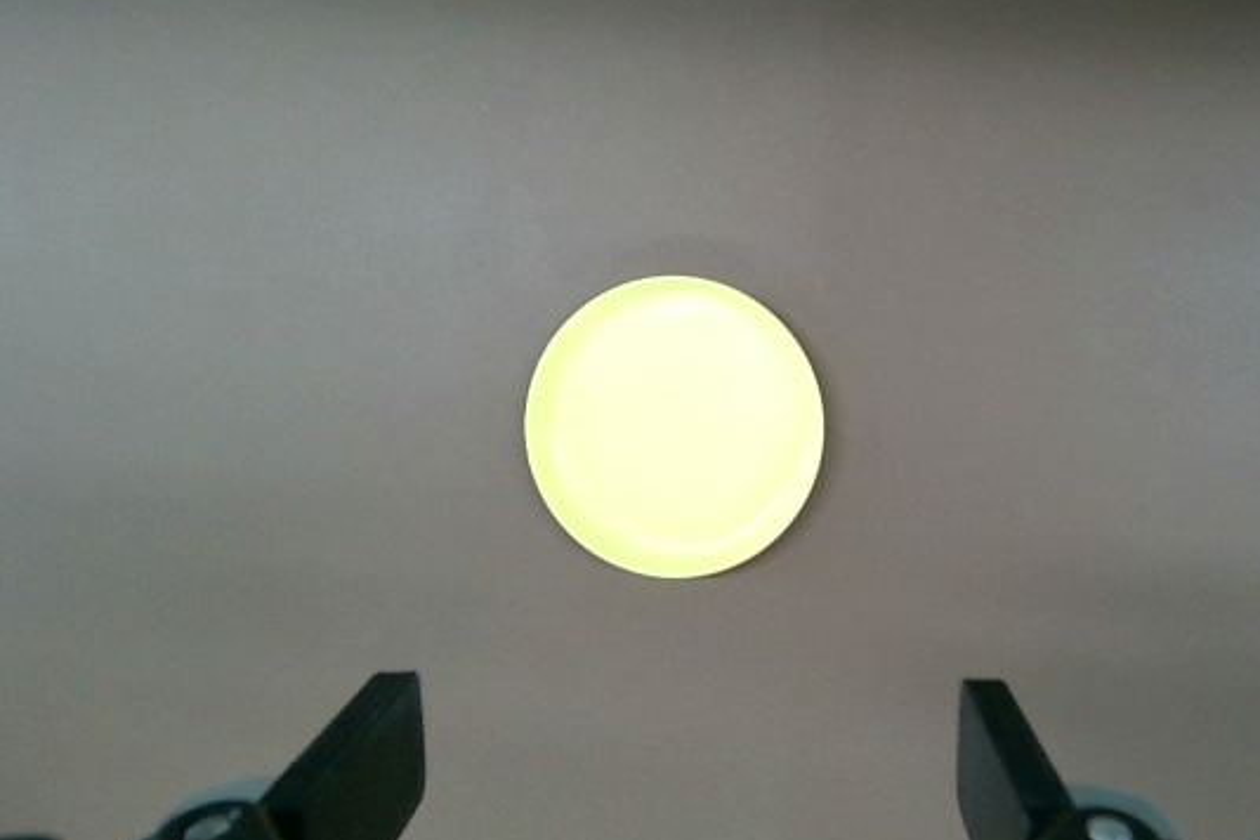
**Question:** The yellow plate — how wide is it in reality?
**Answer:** 7.3 inches

